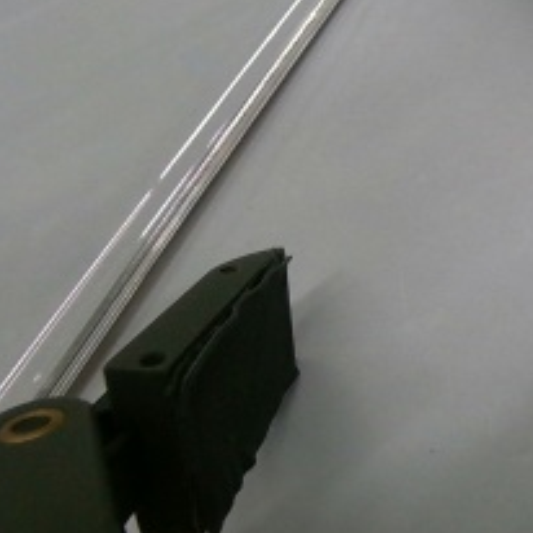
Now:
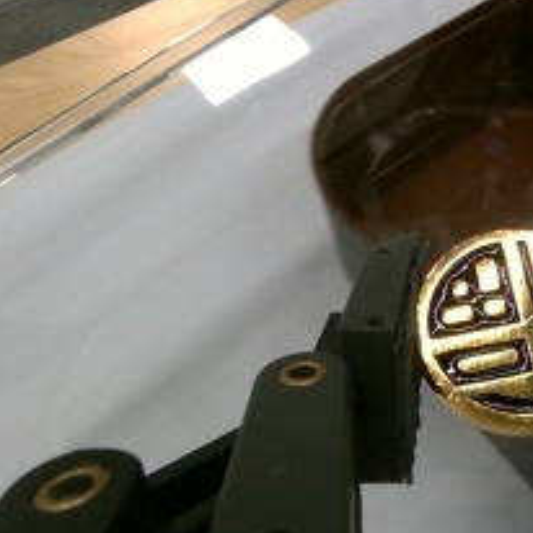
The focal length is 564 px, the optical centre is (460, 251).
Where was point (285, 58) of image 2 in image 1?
out of view
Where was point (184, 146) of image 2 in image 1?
out of view
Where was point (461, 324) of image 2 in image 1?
moved
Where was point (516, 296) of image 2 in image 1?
moved
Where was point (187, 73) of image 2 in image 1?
out of view
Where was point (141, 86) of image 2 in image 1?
out of view
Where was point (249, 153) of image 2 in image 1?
out of view
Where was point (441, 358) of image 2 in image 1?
moved
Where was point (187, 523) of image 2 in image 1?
on the gripper
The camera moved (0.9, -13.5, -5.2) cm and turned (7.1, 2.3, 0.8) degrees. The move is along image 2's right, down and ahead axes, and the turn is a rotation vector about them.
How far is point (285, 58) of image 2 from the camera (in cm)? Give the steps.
Same point in image 1: out of view, so can't triangulate
Estimated depth ≈ 29.8 cm
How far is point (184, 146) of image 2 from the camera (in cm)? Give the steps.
Same point in image 1: out of view, so can't triangulate
Estimated depth ≈ 26.7 cm
